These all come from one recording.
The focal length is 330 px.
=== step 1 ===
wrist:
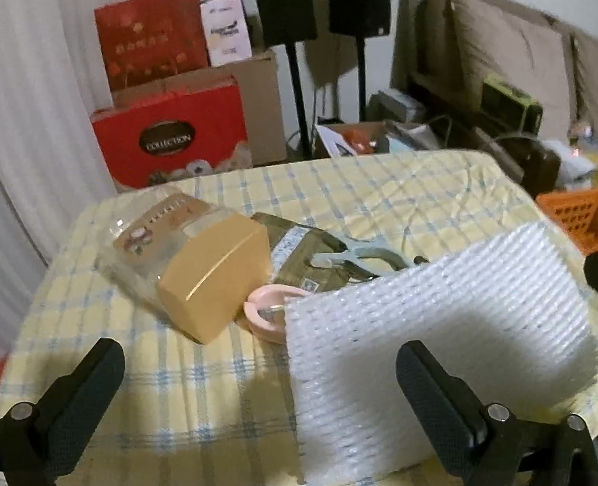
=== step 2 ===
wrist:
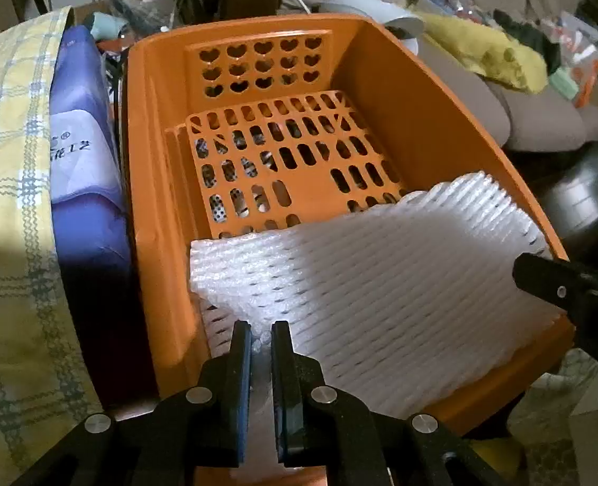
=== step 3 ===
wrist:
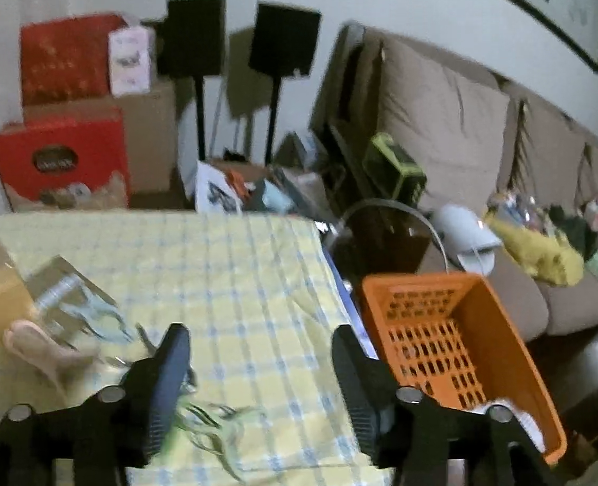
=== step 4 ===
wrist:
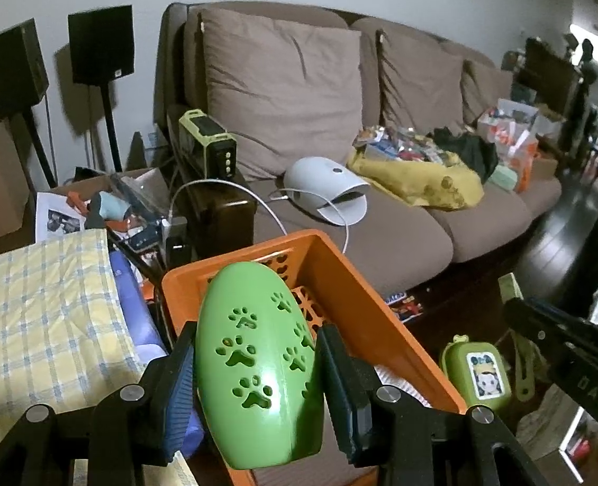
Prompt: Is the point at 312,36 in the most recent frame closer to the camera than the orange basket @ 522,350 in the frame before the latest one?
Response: no

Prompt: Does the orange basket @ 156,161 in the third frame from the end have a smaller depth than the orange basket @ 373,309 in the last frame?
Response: yes

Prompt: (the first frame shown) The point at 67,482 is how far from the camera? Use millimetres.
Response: 130

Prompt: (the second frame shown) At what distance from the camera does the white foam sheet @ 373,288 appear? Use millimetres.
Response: 161

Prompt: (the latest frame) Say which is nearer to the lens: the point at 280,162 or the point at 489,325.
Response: point at 280,162

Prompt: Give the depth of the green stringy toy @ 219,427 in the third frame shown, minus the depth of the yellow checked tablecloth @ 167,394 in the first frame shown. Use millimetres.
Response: 39

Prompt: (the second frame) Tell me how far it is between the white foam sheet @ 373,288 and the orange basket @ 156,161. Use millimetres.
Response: 133

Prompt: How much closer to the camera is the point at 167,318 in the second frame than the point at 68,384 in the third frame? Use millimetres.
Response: 99

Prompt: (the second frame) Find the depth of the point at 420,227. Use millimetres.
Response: 177

